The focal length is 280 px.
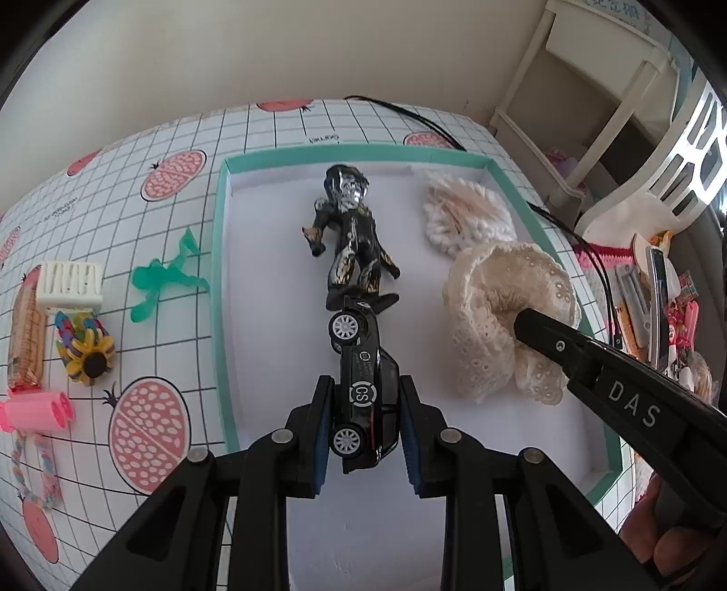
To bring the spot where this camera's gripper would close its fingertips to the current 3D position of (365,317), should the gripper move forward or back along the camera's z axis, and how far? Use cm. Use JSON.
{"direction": "back", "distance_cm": 2.2}

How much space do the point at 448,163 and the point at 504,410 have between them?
7.90 inches

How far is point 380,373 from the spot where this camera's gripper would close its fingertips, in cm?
3.0

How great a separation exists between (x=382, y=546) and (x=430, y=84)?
52.6 cm

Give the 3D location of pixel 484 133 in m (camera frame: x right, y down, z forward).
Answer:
(0.165, -0.242, 0.295)

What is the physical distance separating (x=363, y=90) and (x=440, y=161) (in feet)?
0.770

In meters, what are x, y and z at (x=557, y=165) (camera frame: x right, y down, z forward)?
(0.330, -0.249, 0.337)

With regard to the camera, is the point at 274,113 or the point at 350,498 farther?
the point at 274,113

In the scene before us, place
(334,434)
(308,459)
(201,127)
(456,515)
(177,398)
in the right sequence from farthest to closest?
(201,127), (177,398), (334,434), (308,459), (456,515)

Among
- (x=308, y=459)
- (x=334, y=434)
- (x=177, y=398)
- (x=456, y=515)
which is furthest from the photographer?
(x=177, y=398)

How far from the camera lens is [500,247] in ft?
0.414

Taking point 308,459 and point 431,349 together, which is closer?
point 308,459

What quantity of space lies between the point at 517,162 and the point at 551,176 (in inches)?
3.25

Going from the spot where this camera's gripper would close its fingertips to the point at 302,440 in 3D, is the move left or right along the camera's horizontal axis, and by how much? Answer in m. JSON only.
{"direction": "left", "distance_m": 0.018}

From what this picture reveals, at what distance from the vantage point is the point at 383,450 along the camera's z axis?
0.320 ft

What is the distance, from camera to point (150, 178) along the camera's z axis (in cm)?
17.9

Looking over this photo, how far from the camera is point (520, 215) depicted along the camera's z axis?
0.650 ft

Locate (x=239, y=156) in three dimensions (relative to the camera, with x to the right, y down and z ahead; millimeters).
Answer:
(-85, -108, 157)

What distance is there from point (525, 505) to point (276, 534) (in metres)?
0.060

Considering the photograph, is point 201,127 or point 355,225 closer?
point 355,225

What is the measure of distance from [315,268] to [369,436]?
4.02 inches

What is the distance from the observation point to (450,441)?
7.3cm

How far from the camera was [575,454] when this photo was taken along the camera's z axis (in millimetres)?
140

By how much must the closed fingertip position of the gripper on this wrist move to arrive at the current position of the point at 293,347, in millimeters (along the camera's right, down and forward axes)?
(-36, -17, 11)

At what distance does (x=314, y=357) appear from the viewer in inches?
5.57

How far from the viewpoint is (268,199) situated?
0.178m

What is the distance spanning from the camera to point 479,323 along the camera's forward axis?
0.122 metres
